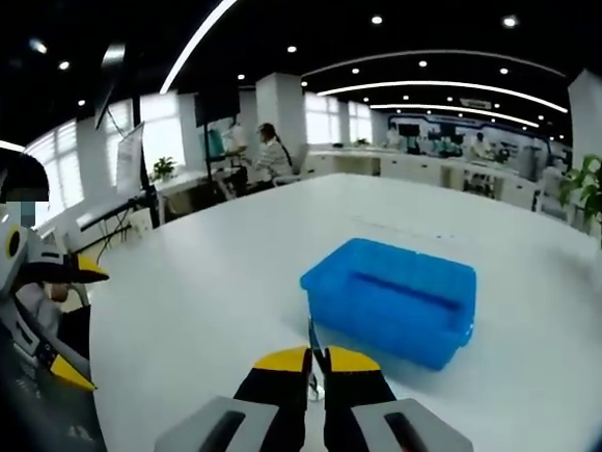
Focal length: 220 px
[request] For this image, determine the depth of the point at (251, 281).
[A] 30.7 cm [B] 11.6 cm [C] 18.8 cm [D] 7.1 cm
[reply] A
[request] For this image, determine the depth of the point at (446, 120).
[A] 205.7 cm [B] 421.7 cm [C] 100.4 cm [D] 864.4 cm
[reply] B
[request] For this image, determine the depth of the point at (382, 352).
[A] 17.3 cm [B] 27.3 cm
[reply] A
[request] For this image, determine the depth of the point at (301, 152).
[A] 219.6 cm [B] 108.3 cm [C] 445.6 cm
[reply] C
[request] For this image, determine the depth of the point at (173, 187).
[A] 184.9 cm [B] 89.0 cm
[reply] A
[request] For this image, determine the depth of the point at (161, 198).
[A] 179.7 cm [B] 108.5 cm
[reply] A
